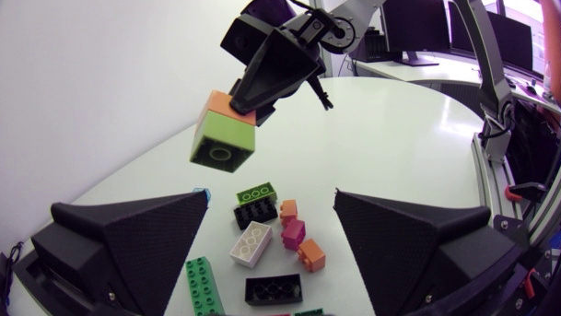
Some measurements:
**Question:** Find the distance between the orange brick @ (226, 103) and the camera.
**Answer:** 12.2 cm

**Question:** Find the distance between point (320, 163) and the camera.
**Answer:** 42.3 cm

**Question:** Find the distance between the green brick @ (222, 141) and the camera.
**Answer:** 10.8 cm

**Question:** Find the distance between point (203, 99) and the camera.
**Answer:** 75.9 cm

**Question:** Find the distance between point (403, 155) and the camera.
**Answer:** 39.0 cm

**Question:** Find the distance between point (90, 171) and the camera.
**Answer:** 46.2 cm

